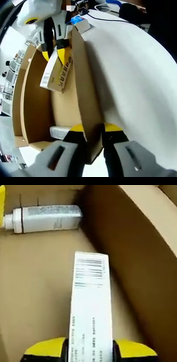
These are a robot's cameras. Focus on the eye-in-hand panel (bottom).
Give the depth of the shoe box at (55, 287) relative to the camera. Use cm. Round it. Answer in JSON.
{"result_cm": 18}
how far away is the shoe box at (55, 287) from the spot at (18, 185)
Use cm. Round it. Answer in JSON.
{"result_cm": 13}
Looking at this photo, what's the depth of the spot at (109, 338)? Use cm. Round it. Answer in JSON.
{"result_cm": 10}
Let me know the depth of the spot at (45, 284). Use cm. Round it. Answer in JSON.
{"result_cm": 18}
